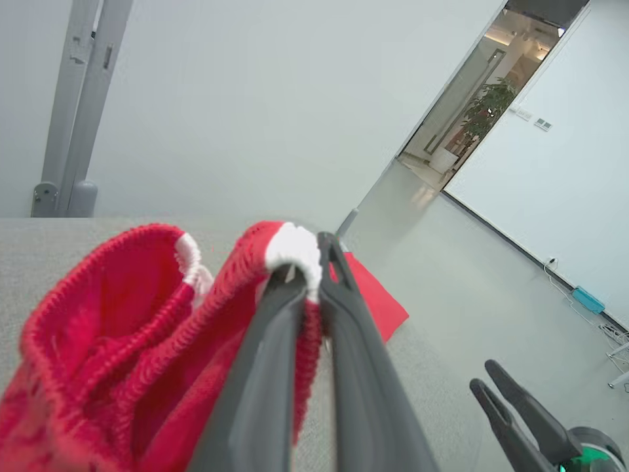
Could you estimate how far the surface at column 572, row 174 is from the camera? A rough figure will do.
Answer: 121 in
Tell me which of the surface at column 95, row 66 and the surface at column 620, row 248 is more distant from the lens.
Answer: the surface at column 620, row 248
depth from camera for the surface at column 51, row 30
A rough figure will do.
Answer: 16 in
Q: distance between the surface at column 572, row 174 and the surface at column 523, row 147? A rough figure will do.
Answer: 20 in
